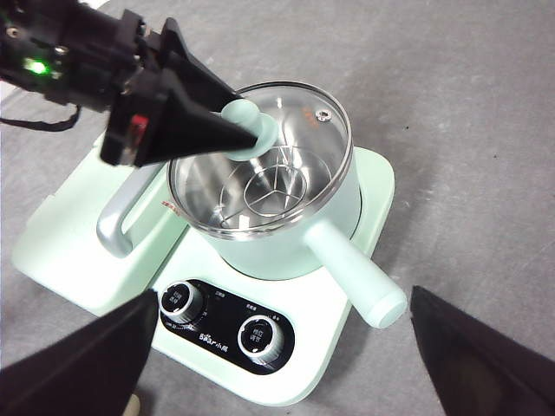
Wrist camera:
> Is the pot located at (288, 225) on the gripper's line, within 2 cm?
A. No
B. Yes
A
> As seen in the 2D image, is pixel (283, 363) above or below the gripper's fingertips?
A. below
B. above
A
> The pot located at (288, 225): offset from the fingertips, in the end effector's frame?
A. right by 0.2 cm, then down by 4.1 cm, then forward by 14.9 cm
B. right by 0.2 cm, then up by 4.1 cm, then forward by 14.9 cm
A
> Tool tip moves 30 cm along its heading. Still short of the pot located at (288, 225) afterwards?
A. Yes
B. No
B
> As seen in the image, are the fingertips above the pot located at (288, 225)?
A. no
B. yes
A
